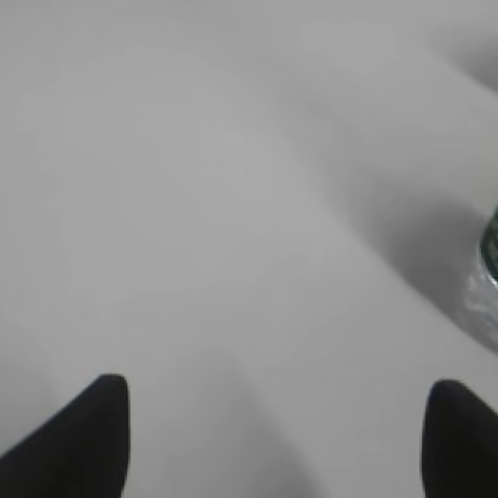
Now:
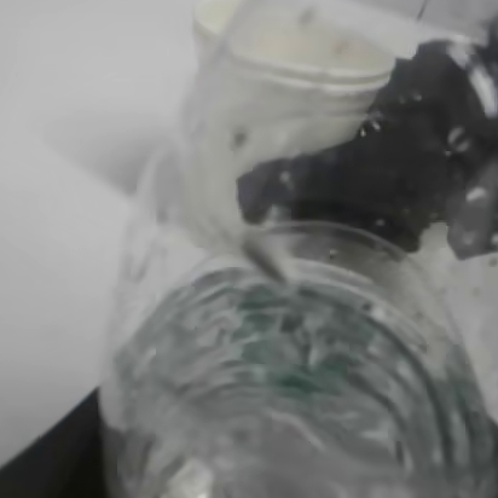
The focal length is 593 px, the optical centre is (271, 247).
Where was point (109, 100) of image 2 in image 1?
[442, 27]
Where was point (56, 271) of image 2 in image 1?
[419, 130]
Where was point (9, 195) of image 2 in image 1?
[383, 84]
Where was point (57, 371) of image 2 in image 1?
[427, 181]
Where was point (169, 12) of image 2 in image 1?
out of view
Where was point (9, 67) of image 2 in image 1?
[368, 2]
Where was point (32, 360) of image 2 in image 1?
[412, 173]
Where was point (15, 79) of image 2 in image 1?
[374, 10]
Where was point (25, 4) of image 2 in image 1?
out of view
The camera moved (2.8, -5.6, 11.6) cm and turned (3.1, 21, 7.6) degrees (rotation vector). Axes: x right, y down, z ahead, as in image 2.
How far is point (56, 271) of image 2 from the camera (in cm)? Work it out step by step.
In image 1: (419, 130)
Lens distortion: small
With the camera's turn undone = (419, 130) rotated by (-3.1, -21, -7.6) degrees = (184, 161)
Parallax in x = 184 - 56 = 128 px
Pixels from centre = 184 - 271 = -87 px
Depth = (focal length * move right - pixels from centre * move ahead) / parallax = (593 * 2.8 - (-87) * 11.6) / 128 = (1660.4 - (-1009.2)) / 128 = 2669.6 / 128 = 20.9 cm
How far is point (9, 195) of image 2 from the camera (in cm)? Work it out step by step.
In image 1: (383, 84)
Lens distortion: small
With the camera's turn undone = (383, 84) rotated by (-3.1, -21, -7.6) degrees = (143, 119)
Parallax in x = 143 - 9 = 134 px
Pixels from centre = 143 - 271 = -128 px
Depth = (focal length * move right - pixels from centre * move ahead) / parallax = (593 * 2.8 - (-128) * 11.6) / 134 = (1660.4 - (-1484.8)) / 134 = 3145.2 / 134 = 23.5 cm
